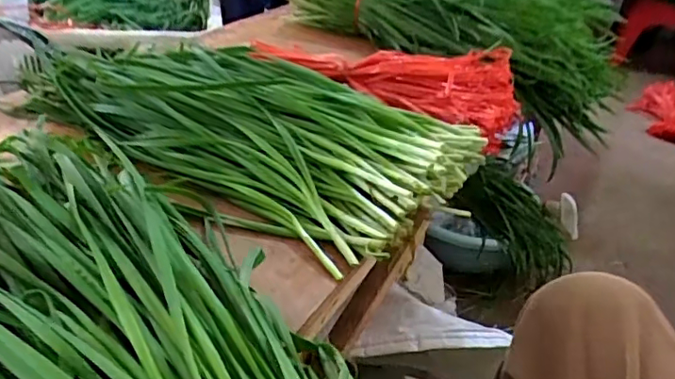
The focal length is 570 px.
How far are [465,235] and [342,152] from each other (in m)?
0.601

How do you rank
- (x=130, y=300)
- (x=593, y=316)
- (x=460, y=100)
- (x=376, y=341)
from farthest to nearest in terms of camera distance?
1. (x=460, y=100)
2. (x=376, y=341)
3. (x=593, y=316)
4. (x=130, y=300)

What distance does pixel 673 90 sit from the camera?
166.9 centimetres

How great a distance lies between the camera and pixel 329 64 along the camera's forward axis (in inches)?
26.34

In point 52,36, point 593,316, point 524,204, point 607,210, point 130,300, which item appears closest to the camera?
point 130,300

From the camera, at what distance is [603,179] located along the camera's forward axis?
1.358 m

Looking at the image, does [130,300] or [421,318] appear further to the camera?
[421,318]

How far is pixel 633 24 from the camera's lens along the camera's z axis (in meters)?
1.672

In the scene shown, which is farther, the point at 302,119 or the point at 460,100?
the point at 460,100

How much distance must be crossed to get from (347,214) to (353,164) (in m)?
0.043

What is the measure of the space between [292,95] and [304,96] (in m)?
0.011

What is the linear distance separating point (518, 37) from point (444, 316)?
341mm

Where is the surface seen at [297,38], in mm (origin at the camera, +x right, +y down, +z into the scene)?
(-58, -220, 830)

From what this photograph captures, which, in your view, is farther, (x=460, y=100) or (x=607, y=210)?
(x=607, y=210)

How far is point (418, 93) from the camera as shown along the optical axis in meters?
0.644

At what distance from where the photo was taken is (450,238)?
102.0 cm

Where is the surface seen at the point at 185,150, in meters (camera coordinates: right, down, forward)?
(-0.138, -0.036, 0.518)

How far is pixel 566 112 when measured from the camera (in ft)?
2.380

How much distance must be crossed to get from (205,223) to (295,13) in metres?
0.466

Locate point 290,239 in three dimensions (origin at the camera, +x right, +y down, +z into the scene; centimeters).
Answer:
(-3.8, 4.1, 46.5)

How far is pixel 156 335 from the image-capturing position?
310mm

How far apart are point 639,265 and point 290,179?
1.013 meters

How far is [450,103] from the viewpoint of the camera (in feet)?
2.091
